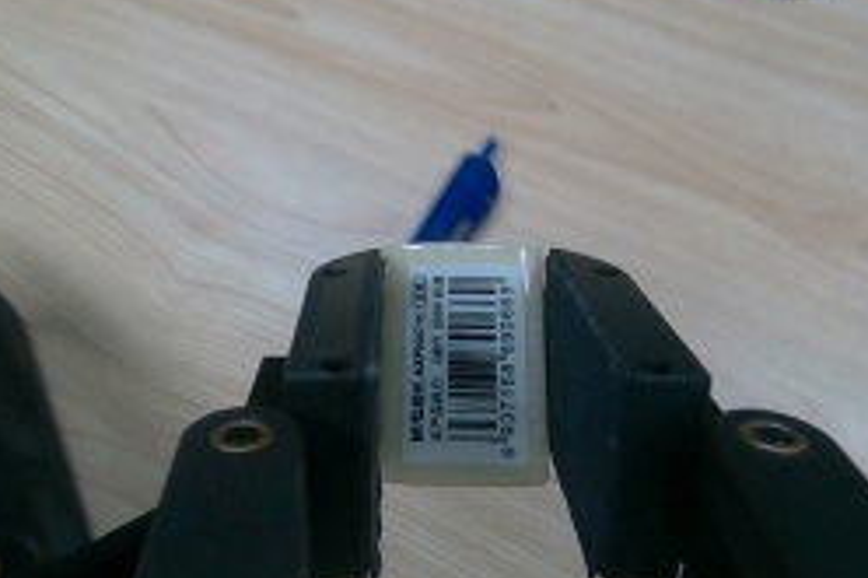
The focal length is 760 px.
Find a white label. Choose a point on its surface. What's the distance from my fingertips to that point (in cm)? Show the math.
Where the fingertips would meet: at (447, 327), depth ≈ 11.2 cm
White label: at (467, 296), depth ≈ 11.1 cm
Ahead = object depth − fingertip depth = 11.1 − 11.2 = -0.1 cm
Right of the fingertips ≈ 0.3 cm
Down from the fingertips ≈ -0.5 cm
Distance = √(ahead² + right² + down²) = √((-0.1)² + 0.3² + (-0.5)²) = 0.6 cm
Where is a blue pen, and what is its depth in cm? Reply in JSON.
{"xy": [467, 197], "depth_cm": 22.4}
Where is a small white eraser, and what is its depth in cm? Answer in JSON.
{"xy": [463, 397], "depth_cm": 10.2}
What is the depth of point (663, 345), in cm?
8.1
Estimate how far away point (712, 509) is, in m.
0.068
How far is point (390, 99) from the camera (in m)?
0.254
